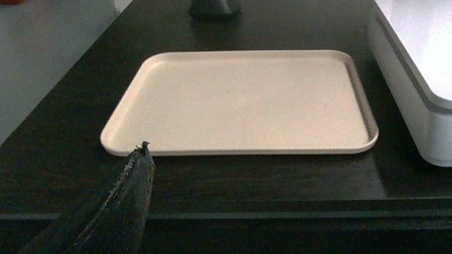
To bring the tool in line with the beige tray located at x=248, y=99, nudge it left.
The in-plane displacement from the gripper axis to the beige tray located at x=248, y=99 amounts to 1.7 inches to the left and 8.4 inches down.
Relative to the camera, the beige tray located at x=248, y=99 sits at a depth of 19.8 inches.
